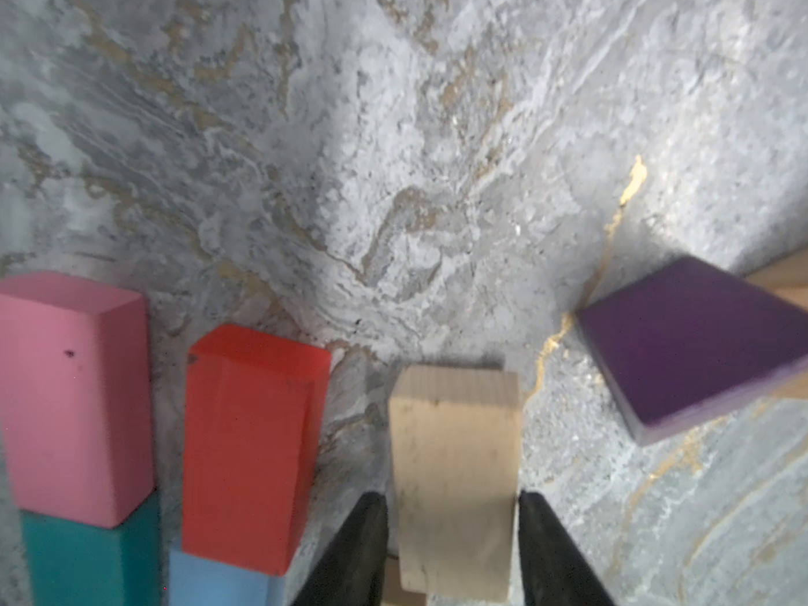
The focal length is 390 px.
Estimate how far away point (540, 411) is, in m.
0.103
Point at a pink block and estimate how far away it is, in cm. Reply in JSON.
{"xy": [63, 328], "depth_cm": 8.6}
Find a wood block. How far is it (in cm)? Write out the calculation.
Location: (456, 422)
Endpoints: (394, 479), (516, 487)
Size in pixels = √((516 - 394)² + (487 - 479)²) = 122 px
Real size ≈ 2.7 cm
Distance = focal length · real size / size in pixels = 390 · 2.7 / 122 = 8.6 cm
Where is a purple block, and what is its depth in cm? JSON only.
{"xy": [695, 340], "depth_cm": 6.6}
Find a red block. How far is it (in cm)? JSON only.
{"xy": [256, 388], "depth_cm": 8.8}
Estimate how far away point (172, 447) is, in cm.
11.4
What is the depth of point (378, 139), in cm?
8.5
